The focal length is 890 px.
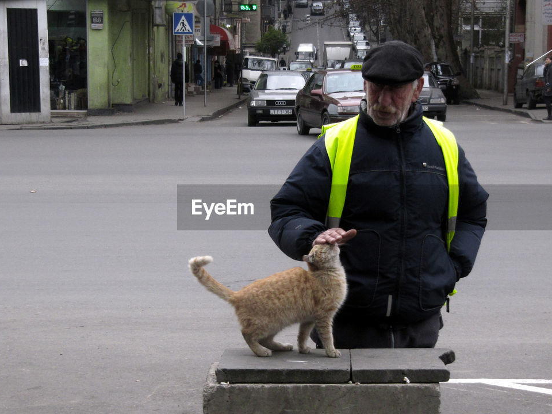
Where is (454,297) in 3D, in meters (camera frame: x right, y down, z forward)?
(1.49, 0.75, 7.38)

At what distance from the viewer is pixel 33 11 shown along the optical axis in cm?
2625

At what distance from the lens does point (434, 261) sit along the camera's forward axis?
331 centimetres

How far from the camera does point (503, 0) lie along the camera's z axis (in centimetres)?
5940

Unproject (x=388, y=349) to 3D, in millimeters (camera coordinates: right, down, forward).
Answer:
(422, 536, 3325)

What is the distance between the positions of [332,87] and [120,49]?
11918 millimetres

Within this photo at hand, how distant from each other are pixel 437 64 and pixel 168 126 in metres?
18.7

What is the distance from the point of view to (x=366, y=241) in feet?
10.7

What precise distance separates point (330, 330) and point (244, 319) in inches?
12.8

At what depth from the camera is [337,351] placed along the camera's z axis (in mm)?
3240

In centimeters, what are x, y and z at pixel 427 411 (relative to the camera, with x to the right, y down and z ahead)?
(52, 70, 303)

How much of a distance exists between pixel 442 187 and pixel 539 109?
98.8 feet

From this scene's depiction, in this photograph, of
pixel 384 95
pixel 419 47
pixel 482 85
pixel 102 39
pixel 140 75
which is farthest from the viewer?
pixel 482 85

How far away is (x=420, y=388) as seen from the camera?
3.00m

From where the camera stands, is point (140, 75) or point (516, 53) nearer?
point (140, 75)

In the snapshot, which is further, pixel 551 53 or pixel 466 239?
pixel 551 53

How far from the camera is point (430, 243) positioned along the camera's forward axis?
10.8 ft

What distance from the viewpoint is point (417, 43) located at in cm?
4332

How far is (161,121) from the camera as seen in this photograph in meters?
27.3

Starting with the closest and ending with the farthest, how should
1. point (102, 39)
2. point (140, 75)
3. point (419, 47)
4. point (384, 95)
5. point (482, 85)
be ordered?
point (384, 95), point (102, 39), point (140, 75), point (419, 47), point (482, 85)

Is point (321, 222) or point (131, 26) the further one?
point (131, 26)

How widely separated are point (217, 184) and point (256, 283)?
9647 mm

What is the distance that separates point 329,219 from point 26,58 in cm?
2466
